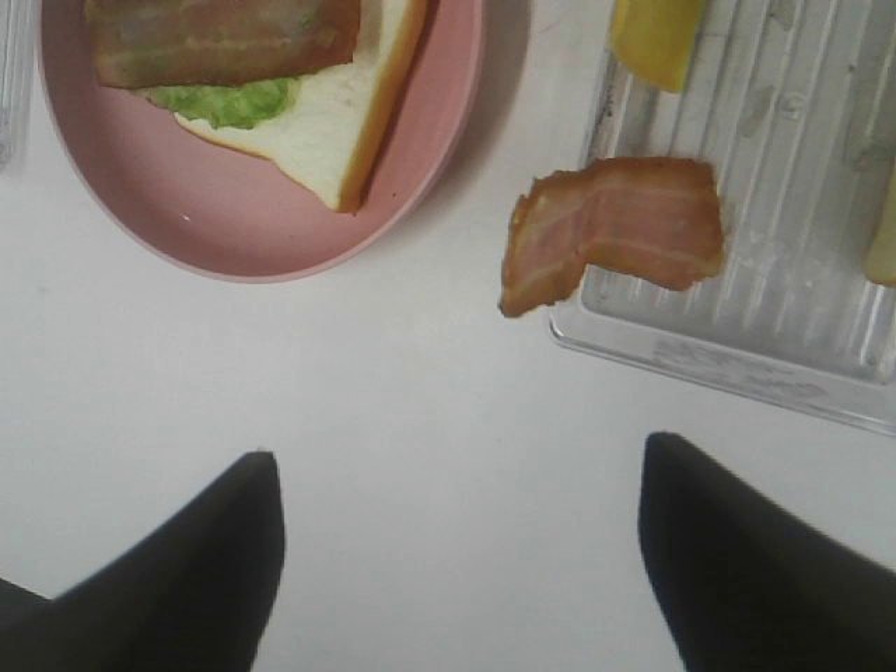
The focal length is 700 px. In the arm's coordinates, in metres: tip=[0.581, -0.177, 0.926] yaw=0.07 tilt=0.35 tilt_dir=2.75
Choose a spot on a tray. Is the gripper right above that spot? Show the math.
Tray: at (786, 105)
Going straight down, the gripper lands at: (576, 299)
Error right in the image ~ 0.072 m
Error up in the image ~ 0.076 m
Image right, in the arm's axes = (cos(yaw), sin(yaw)) = (cos(0.07), sin(0.07)) = (0.998, 0.070)
Image up, in the arm's axes = (-sin(yaw), cos(yaw)) = (-0.070, 0.998)
Move = error right * image right + error up * image up = 0.072 * (0.998, 0.070) + 0.076 * (-0.070, 0.998) = (0.067, 0.081) m
Goal = tip + move = (0.581, -0.177) + (0.067, 0.081) = (0.648, -0.096) m
Distance to move = sqrt(0.067**2 + 0.081**2) = 0.105 m
Lined up (within 0.02 m)? 0.105 >= 0.02, so no
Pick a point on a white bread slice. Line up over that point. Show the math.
White bread slice: at (325, 140)
Going straight down, the gripper lands at: (576, 299)
Error right in the image ~ -0.103 m
Error up in the image ~ 0.062 m
Image right, in the arm's axes = (cos(yaw), sin(yaw)) = (cos(0.07), sin(0.07)) = (0.998, 0.070)
Image up, in the arm's axes = (-sin(yaw), cos(yaw)) = (-0.070, 0.998)
Move = error right * image right + error up * image up = -0.103 * (0.998, 0.070) + 0.062 * (-0.070, 0.998) = (-0.107, 0.055) m
Goal = tip + move = (0.581, -0.177) + (-0.107, 0.055) = (0.474, -0.122) m
Distance to move = sqrt((-0.107)**2 + 0.055**2) = 0.120 m
Lined up already (within 0.02 m)? 0.120 >= 0.02, so no
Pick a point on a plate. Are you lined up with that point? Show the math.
Plate: at (216, 209)
Going straight down, the gripper lands at: (576, 299)
Error right in the image ~ -0.168 m
Error up in the image ~ 0.032 m
Image right, in the arm's axes = (cos(yaw), sin(yaw)) = (cos(0.07), sin(0.07)) = (0.998, 0.070)
Image up, in the arm's axes = (-sin(yaw), cos(yaw)) = (-0.070, 0.998)
Move = error right * image right + error up * image up = -0.168 * (0.998, 0.070) + 0.032 * (-0.070, 0.998) = (-0.170, 0.020) m
Goal = tip + move = (0.581, -0.177) + (-0.170, 0.020) = (0.411, -0.157) m
Distance to move = sqrt((-0.170)**2 + 0.020**2) = 0.171 m
Lined up (within 0.02 m)? 0.171 >= 0.02, so no
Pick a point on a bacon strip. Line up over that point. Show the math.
Bacon strip: at (147, 42)
Going straight down, the gripper lands at: (576, 299)
Error right in the image ~ -0.181 m
Error up in the image ~ 0.102 m
Image right, in the arm's axes = (cos(yaw), sin(yaw)) = (cos(0.07), sin(0.07)) = (0.998, 0.070)
Image up, in the arm's axes = (-sin(yaw), cos(yaw)) = (-0.070, 0.998)
Move = error right * image right + error up * image up = -0.181 * (0.998, 0.070) + 0.102 * (-0.070, 0.998) = (-0.188, 0.089) m
Goal = tip + move = (0.581, -0.177) + (-0.188, 0.089) = (0.393, -0.088) m
Distance to move = sqrt((-0.188)**2 + 0.089**2) = 0.208 m
Lined up already (within 0.02 m)? 0.208 >= 0.02, so no
